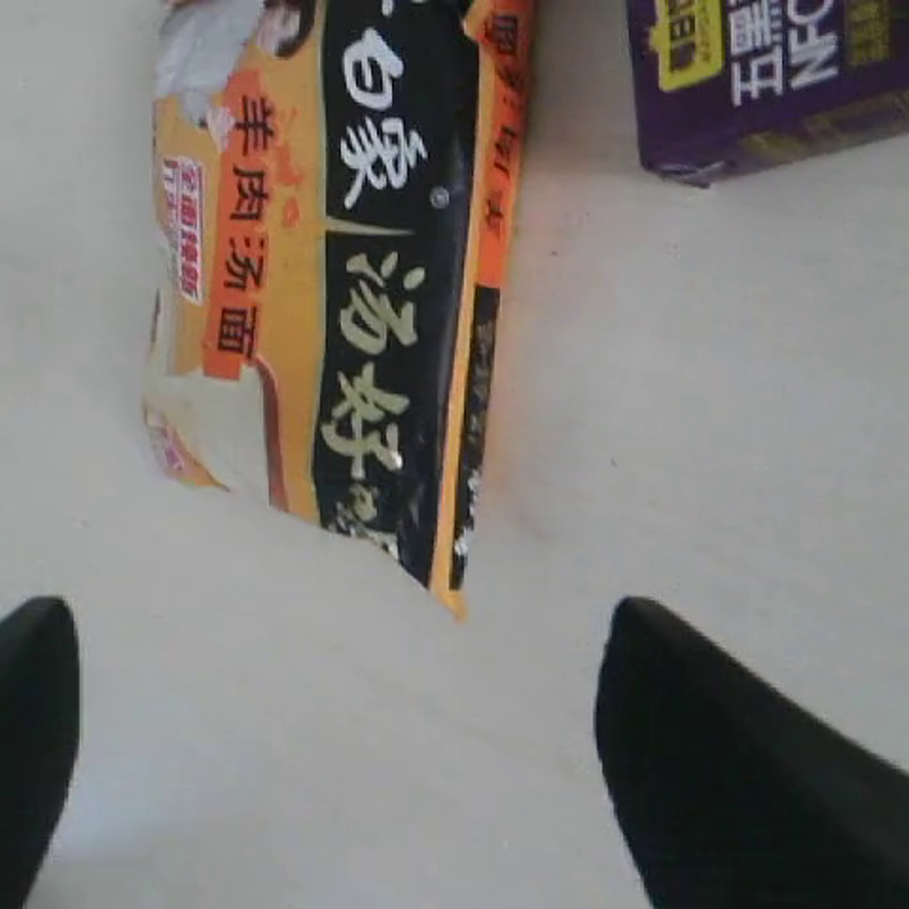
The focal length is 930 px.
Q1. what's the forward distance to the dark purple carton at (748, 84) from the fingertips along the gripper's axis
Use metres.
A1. Looks like 0.076 metres.

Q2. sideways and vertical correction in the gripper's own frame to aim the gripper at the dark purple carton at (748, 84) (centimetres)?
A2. The gripper should go 7.4 centimetres right and 6.8 centimetres up.

